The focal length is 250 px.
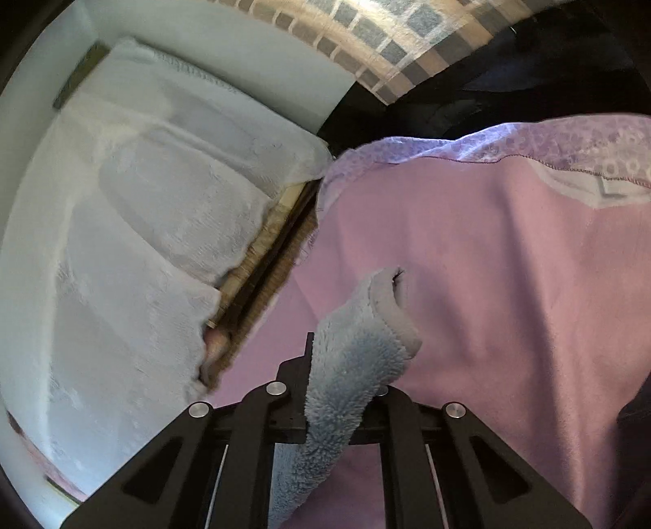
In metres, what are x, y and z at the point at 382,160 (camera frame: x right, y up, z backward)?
(0.078, 0.165, -0.321)

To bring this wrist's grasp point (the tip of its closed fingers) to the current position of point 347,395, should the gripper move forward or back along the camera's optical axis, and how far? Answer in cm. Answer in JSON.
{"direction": "back", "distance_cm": 6.4}

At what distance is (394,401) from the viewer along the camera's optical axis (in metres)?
0.07

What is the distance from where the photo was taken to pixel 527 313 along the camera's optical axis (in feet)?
0.28

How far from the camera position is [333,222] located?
1.103 ft

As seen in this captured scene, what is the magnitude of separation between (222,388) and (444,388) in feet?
1.31

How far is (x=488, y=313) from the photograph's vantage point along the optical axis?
10.7cm

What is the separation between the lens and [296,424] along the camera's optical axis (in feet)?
0.23

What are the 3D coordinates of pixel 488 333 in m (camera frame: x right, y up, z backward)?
(0.078, -0.028, -0.102)

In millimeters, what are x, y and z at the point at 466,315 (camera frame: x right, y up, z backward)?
(75, -21, -120)

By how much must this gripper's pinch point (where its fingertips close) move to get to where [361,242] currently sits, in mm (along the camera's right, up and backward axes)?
(34, 74, -134)

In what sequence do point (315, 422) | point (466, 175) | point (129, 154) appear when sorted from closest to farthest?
1. point (315, 422)
2. point (466, 175)
3. point (129, 154)

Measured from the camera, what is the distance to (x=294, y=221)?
572 mm

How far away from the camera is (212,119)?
522 millimetres

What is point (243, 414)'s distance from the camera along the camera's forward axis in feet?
0.21

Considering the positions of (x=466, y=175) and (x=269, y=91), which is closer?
(x=466, y=175)

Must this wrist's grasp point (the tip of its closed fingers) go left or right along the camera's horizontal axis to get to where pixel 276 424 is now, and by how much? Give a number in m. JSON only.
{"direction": "left", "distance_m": 0.018}

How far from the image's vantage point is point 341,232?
30.8 cm

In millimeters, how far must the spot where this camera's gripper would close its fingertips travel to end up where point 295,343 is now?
162

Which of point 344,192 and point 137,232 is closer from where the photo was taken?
point 344,192

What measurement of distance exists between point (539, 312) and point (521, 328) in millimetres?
11

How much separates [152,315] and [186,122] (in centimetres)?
51.3

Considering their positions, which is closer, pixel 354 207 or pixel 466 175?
pixel 466 175

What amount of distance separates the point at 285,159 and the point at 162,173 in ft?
1.03

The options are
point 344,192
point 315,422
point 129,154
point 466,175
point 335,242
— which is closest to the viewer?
point 315,422

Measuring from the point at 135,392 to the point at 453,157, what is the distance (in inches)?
34.35

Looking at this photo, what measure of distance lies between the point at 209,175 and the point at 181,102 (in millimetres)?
294
